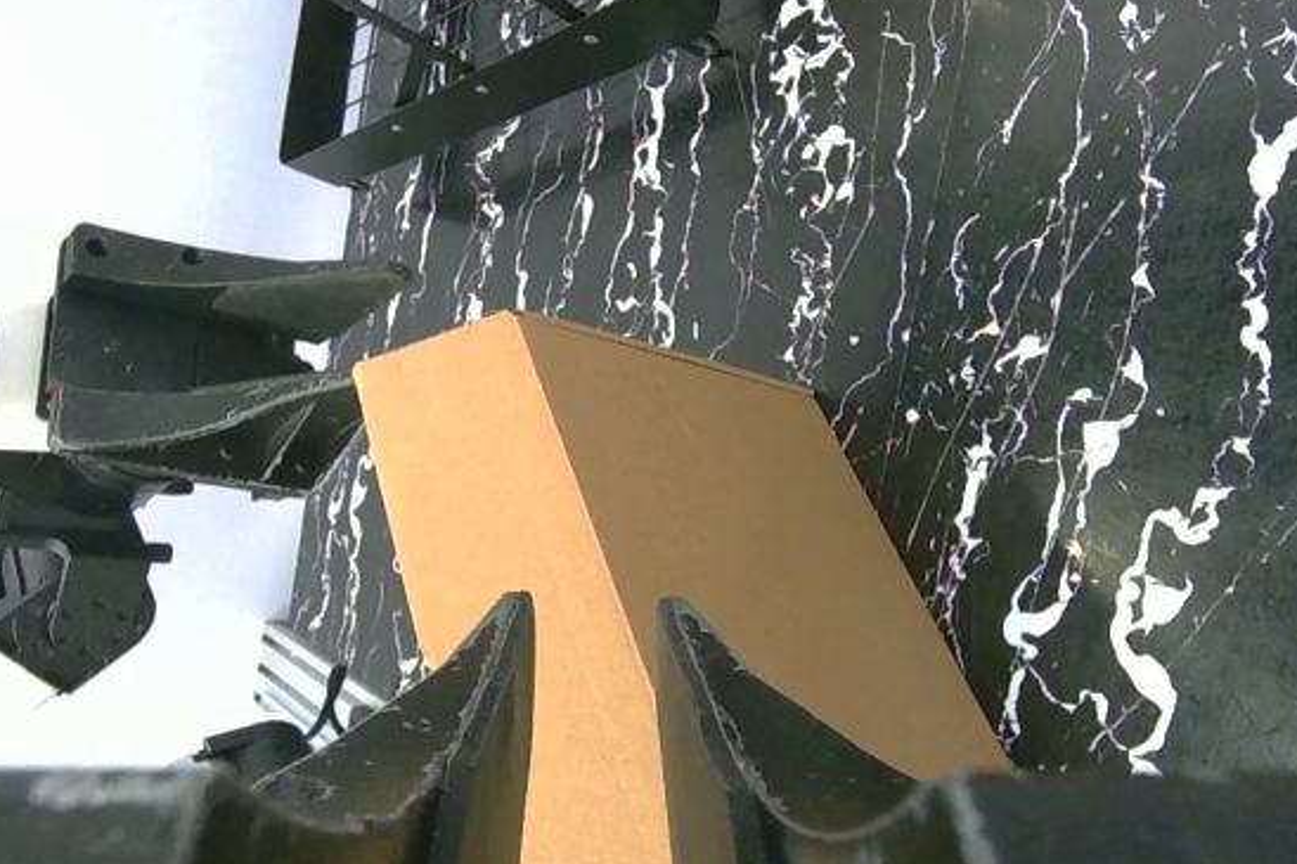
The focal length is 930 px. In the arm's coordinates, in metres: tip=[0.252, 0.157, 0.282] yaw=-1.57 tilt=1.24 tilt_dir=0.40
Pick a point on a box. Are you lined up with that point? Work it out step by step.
Box: at (585, 469)
Going straight down, the gripper lands at: (1168, 632)
Gap right in the picture ≈ -0.107 m
Gap up in the picture ≈ 0.051 m
Picture right, in the arm's axes = (cos(yaw), sin(yaw)) = (cos(-1.57), sin(-1.57)) = (0.001, -1.000)
Picture up, in the arm's axes = (-sin(yaw), cos(yaw)) = (1.000, 0.001)
Move = gap right * picture right + gap up * picture up = -0.107 * (0.001, -1.000) + 0.051 * (1.000, 0.001) = (0.051, 0.107) m
Goal = tip + move = (0.252, 0.157) + (0.051, 0.107) = (0.303, 0.264) m
Distance to move = sqrt(0.051^2 + 0.107^2) = 0.119 m
Lined up (within 0.02 m)? 0.119 >= 0.02, so no
